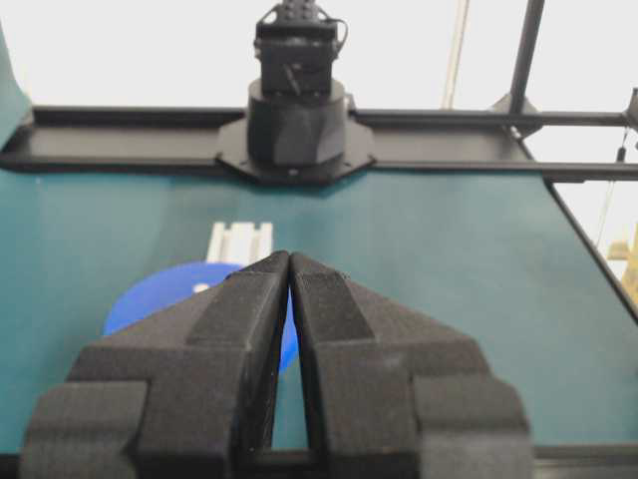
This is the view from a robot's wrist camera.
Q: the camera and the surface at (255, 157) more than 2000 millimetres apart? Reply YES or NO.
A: NO
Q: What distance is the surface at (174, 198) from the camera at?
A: Around 79.4 centimetres
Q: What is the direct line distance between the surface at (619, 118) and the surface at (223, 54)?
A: Around 67.5 centimetres
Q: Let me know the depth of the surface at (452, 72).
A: Around 114.6 centimetres
